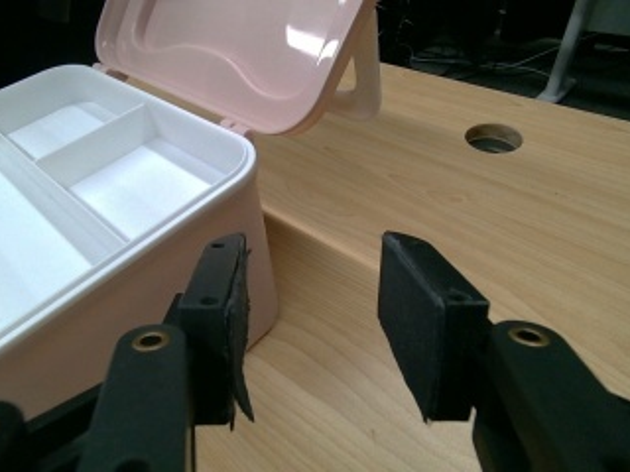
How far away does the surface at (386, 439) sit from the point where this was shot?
It's roughly 23.1 cm from the lens.
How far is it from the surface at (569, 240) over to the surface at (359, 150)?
Best guess: 19.0 cm.
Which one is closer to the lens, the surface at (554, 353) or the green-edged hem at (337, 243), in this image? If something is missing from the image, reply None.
None
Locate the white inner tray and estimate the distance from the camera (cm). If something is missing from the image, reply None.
(10, 219), 22.1 cm
